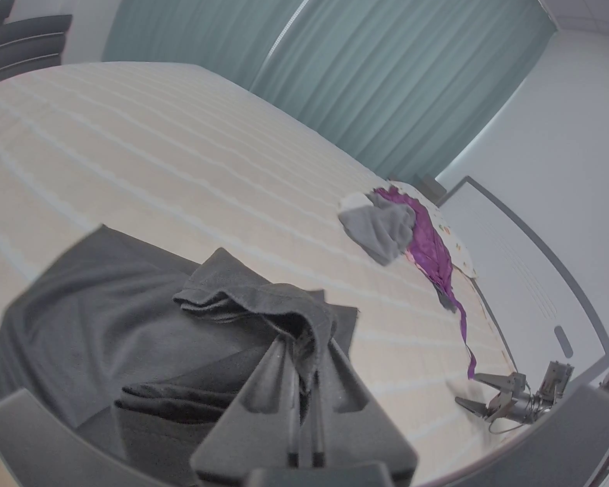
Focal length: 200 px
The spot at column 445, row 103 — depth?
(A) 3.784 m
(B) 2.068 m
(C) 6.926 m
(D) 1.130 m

D

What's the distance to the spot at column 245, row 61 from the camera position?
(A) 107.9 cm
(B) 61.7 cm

A

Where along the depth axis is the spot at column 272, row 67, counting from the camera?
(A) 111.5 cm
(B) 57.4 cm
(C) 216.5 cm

A

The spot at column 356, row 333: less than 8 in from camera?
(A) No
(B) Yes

A

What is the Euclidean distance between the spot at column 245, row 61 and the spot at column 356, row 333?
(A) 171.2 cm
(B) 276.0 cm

A

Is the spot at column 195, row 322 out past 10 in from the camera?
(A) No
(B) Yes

A

